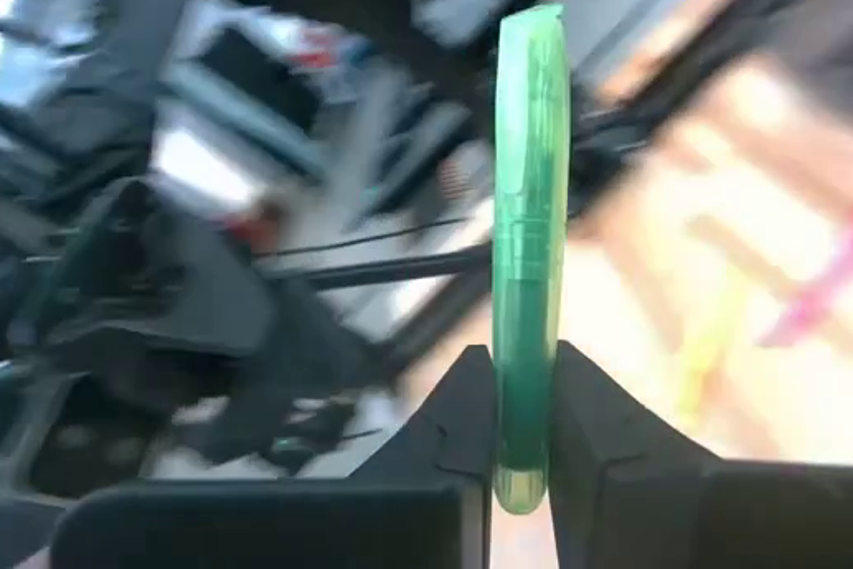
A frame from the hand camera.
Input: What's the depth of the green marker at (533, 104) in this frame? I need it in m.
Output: 0.085 m.
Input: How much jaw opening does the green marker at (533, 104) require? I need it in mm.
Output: 12 mm.
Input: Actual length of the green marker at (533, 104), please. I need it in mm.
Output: 83 mm.
